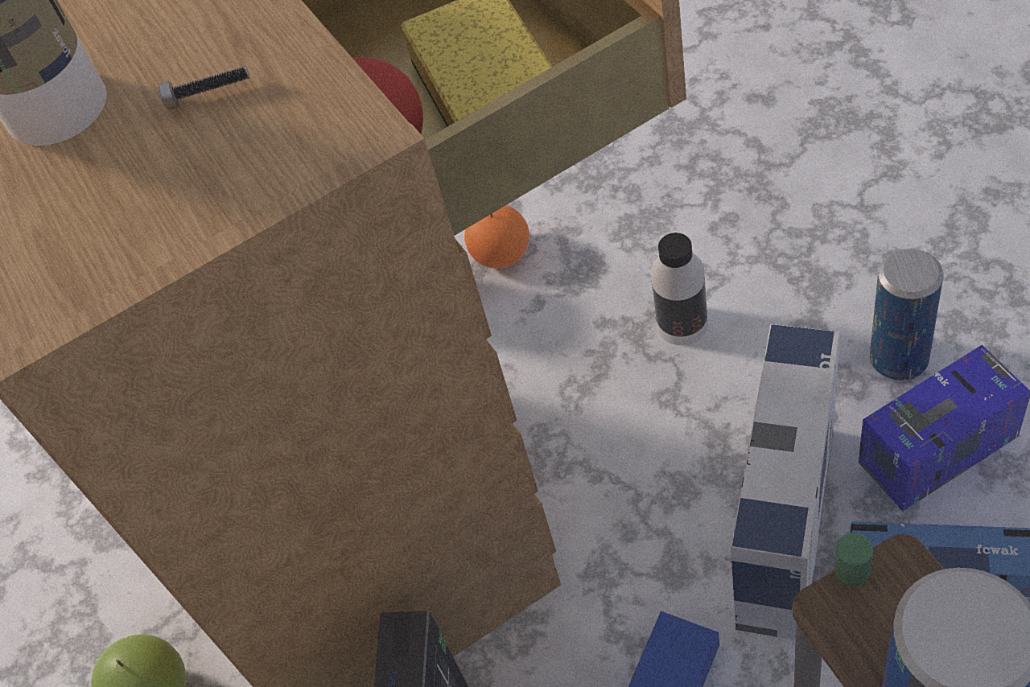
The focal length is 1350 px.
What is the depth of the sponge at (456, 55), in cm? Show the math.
Actual span ≈ 7.4 cm
Endpoints: (420, 77), (521, 19)
Apparent span = √((521 - 420)² + (77 - 19)²) = 116 px
Distance = focal length · actual span / apparent span = 1350 · 7.4 / 116 = 86.1 cm
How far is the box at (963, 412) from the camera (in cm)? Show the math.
Actual span ≈ 14.6 cm
Endpoints: (869, 474), (1017, 378)
Apparent span = √((1017 - 869)² + (474 - 378)²) = 176 px
Distance = focal length · actual span / apparent span = 1350 · 14.6 / 176 = 112.0 cm
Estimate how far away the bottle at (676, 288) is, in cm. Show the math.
Actual span ≈ 4.8 cm
Endpoints: (652, 291), (705, 286)
Apparent span = √((705 - 652)² + (291 - 286)²) = 53 px
Distance = focal length · actual span / apparent span = 1350 · 4.8 / 53 = 122.3 cm
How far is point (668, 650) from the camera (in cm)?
108.6
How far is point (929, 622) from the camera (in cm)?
69.6
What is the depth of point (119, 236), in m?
0.70
